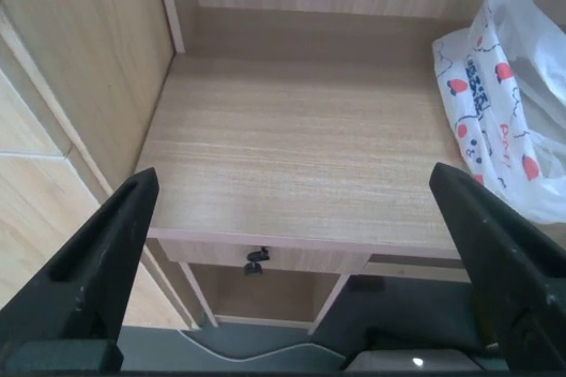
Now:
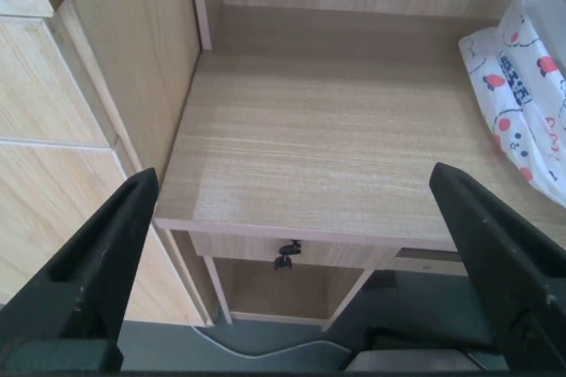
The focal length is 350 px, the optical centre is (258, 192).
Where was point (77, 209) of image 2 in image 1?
[42, 216]
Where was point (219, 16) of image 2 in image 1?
[194, 19]
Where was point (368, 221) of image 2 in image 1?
[335, 226]
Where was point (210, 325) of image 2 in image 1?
[195, 328]
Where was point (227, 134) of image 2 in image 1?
[196, 139]
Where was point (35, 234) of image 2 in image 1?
[4, 241]
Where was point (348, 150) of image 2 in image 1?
[318, 154]
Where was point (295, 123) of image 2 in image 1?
[266, 127]
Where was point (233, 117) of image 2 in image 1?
[203, 121]
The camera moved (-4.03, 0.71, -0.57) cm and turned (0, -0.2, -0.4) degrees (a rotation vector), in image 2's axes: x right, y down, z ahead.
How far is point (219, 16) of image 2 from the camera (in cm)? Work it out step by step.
Match in image 1: (194, 19)
Lens distortion: small
With the camera's turn undone = (194, 19) rotated by (0, 0.2, 0.4) degrees = (196, 19)
Shift in x = 196 − 219 = -23 px
Pixels from centre = 196 − 258 = -62 px
Depth = (focal length × move right − pixels from centre × move ahead) ÷ shift = (350 × (-4.03) − (-62) × (-0.57)) ÷ (-23) = (-1410.5 − 35.34) ÷ (-23) = -1445.84 ÷ (-23) = 62.9 cm
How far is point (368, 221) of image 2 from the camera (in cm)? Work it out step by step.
Match in image 1: (335, 226)
Lens distortion: small
With the camera's turn undone = (335, 226) rotated by (0, 0.2, 0.4) degrees = (336, 227)
Shift in x = 336 − 368 = -32 px
Pixels from centre = 336 − 258 = 78 px
Depth = (focal length × move right − pixels from centre × move ahead) ÷ shift = (350 × (-4.03) − 78 × (-0.57)) ÷ (-32) = (-1410.5 − (-44.46)) ÷ (-32) = -1366.04 ÷ (-32) = 42.7 cm
